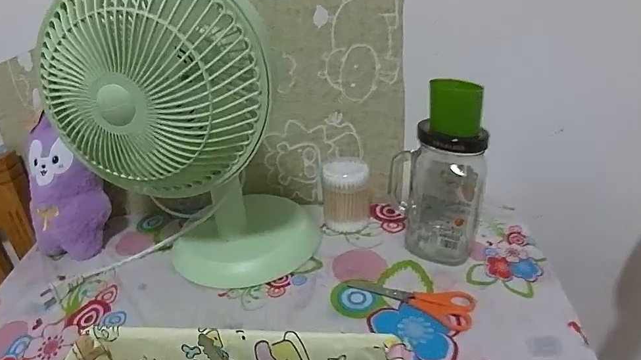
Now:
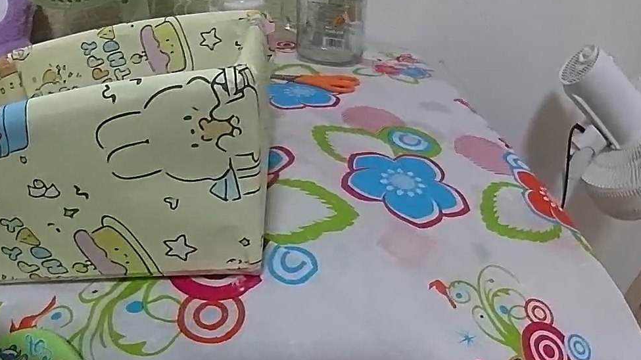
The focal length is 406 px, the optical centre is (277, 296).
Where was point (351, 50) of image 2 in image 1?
[466, 247]
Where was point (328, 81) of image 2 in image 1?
[443, 305]
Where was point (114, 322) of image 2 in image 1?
out of view
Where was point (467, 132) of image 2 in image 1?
out of view
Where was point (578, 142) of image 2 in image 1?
out of view
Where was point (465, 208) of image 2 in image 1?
out of view
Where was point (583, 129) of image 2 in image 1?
out of view
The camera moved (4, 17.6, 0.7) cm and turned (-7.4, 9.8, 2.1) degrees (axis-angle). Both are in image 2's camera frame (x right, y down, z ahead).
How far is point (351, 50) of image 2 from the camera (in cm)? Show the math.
In image 1: (466, 247)
Lens distortion: too large to triangulate
Estimated depth ≈ 40.0 cm
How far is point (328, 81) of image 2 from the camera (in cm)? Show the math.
In image 1: (443, 305)
Lens distortion: too large to triangulate
Estimated depth ≈ 37.2 cm
